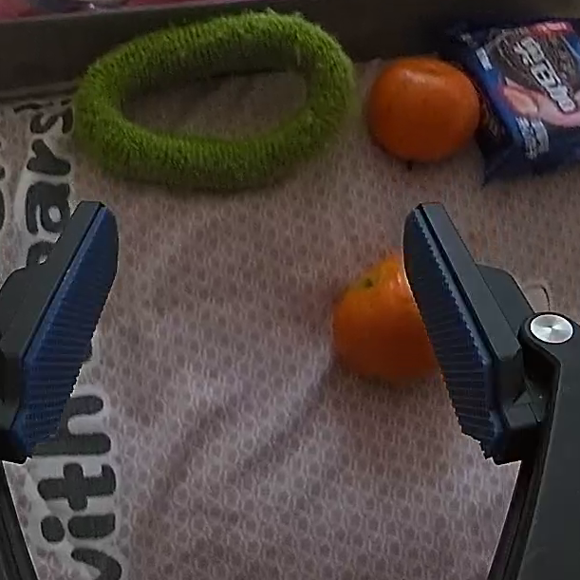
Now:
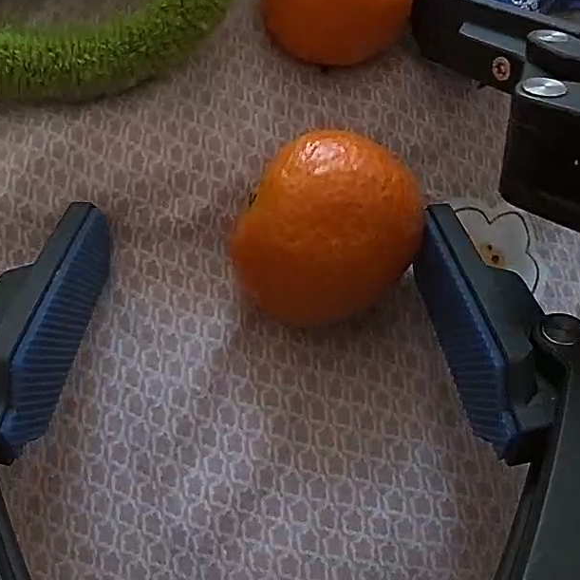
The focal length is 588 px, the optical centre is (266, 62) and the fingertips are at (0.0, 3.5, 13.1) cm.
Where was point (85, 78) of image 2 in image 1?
[238, 177]
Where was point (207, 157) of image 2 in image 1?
[321, 234]
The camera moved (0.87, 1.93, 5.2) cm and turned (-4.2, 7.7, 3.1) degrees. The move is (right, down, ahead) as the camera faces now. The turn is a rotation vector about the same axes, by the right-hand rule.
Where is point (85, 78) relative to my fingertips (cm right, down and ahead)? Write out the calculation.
Match in image 1: (238, 177)
Lens distortion: small
Corrected for the turn = (238, 177) rotated by (4.2, -7.7, -3.1) degrees = (164, 138)
Shift in x = 164 - 85 = 79 px
Pixels from centre = 164 - 266 = -102 px
Depth = (focal length * move right - pixels from centre * move ahead) / shift = (588 * 0.87 - (-102) * 5.2) / 79 = (511.56 - (-530.4)) / 79 = 1041.96 / 79 = 13.2 cm
Right of the camera = (x - centre x) * depth / focal length = (85 - 266) * 13.2 / 588 = -4.1 cm
Down from the camera = (y - centre y) * depth / focal length = (78 - 62) * 13.2 / 588 = 0.4 cm
Offset = (right, down, depth) - fingertips = (-4.1, 0.4, 13.2) - (0.0, 3.5, 13.1) = (-4.1, -3.1, 0.1) cm
Is that point where the fingertips would close? no
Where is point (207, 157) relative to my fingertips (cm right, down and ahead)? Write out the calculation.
Match in image 1: (321, 234)
Lens distortion: too large to triangulate
Estimated depth ≈ 12.8 cm
Right of the camera = (x - centre x) * depth / focal length = (207 - 266) * 12.8 / 588 = -1.3 cm
Down from the camera = (y - centre y) * depth / focal length = (157 - 62) * 12.8 / 588 = 2.1 cm
Offset = (right, down, depth) - fingertips = (-1.3, 2.1, 12.8) - (0.0, 3.5, 13.1) = (-1.3, -1.4, -0.3) cm
Is that point where the fingertips would close? maybe
